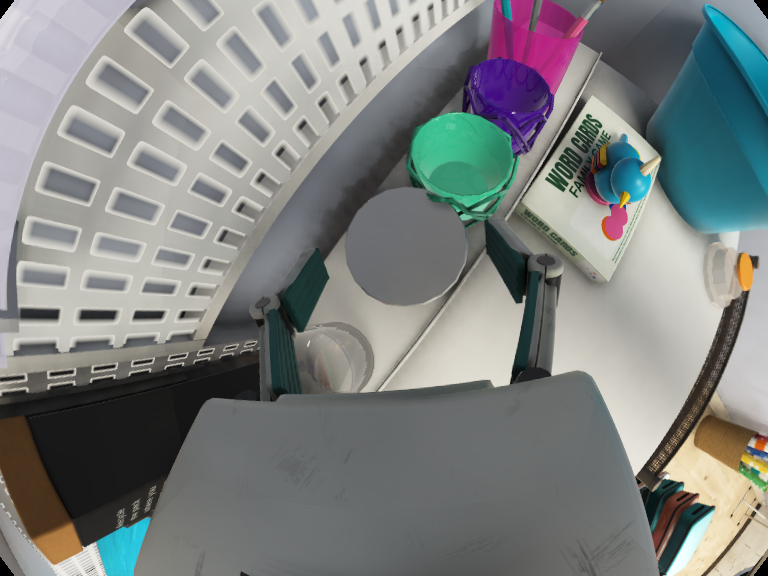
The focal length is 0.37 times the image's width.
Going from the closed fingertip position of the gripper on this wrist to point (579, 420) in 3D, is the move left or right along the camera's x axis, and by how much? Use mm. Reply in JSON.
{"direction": "right", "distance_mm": 23}

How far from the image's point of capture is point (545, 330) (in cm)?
8.7

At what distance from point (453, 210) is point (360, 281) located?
0.086 meters

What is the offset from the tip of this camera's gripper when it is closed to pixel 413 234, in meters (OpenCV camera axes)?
(0.010, -0.020, 0.031)

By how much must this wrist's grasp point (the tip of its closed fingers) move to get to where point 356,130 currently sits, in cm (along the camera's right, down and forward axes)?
(-3.6, -12.2, 5.5)

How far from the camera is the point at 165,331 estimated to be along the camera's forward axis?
5.32 inches

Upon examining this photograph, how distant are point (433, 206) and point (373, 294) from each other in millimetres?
79

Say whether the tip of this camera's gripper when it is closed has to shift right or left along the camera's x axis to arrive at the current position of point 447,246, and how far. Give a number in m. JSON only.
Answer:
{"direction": "right", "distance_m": 0.034}

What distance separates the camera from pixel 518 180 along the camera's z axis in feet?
0.833

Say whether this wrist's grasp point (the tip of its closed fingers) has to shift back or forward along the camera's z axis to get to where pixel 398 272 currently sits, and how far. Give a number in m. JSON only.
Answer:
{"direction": "forward", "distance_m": 0.031}

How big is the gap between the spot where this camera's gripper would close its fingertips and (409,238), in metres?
0.036

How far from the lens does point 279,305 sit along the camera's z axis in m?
0.135

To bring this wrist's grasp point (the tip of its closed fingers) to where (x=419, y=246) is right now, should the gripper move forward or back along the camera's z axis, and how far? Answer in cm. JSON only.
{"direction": "forward", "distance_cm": 3.0}

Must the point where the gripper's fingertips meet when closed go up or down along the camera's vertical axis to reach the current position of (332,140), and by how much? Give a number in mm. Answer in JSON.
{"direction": "up", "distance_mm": 77}

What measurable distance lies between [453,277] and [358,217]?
0.084m

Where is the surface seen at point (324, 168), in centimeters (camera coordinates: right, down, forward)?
(-5.2, -10.4, 22.8)

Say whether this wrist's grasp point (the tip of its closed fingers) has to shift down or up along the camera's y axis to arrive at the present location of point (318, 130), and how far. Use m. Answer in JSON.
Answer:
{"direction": "up", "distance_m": 0.076}

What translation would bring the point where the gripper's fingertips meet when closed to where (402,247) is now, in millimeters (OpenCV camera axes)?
(2, -10, 32)

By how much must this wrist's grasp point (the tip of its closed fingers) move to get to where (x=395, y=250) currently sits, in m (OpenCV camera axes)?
(-0.003, -0.008, 0.033)

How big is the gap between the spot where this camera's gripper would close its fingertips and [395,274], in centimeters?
3.3
